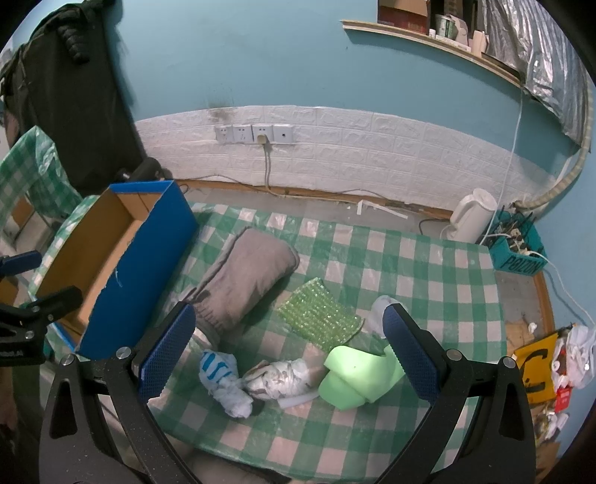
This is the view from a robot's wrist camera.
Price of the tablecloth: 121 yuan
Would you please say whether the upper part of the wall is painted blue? Yes, it is blue.
is the spot at x=357, y=376 nearer to camera compared to the spot at x=246, y=283 yes
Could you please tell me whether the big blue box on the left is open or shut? The big blue box is open.
Which is further into the scene, the spot at pixel x=401, y=337 or the spot at pixel x=238, y=361? the spot at pixel x=238, y=361
Can you tell how far the spot at pixel x=199, y=422 is from the camera, in cm? A rough figure will do. Don't use digits. twenty-one centimetres
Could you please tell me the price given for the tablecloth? The price given for the tablecloth is 121 yuan.
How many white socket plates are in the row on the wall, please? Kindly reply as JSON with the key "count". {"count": 4}
What's the depth to the white kettle at x=469, y=219, in cm? A rough figure will do. Don't use digits. sixty-six centimetres
